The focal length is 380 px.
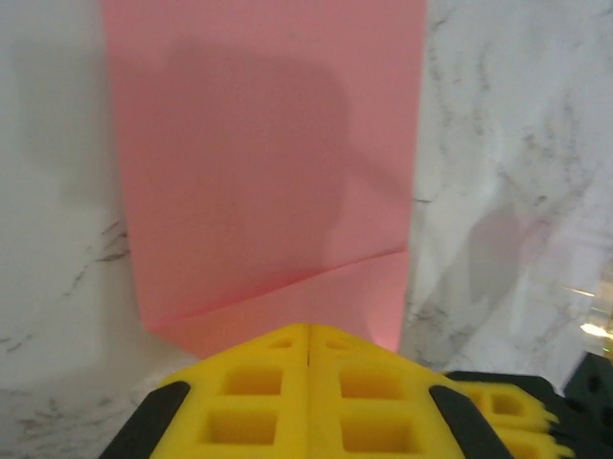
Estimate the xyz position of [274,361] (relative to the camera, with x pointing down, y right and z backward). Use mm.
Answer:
(26, -6, -71)

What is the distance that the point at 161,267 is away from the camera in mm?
87

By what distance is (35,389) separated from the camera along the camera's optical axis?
0.247ft

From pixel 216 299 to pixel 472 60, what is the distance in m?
0.14

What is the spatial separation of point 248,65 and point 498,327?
0.20 m

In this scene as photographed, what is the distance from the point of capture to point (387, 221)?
13.4 centimetres

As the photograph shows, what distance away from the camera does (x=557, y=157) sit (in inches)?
8.83

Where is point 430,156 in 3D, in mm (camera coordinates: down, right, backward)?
(-28, 48, -144)

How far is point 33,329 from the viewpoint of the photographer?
73 millimetres

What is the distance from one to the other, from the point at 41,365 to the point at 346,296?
0.09 metres

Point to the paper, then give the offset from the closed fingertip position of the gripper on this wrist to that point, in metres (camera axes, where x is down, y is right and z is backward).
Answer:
(269, 143), offset (-0.052, -0.010, -0.003)

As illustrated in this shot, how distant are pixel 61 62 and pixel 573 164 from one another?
28.2cm

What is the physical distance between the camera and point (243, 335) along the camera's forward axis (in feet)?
0.34

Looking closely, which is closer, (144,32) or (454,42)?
(144,32)

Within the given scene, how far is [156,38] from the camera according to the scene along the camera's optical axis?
3.03 inches

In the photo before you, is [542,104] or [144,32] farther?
[542,104]

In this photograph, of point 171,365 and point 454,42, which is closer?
point 171,365

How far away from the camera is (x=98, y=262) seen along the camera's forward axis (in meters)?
0.08
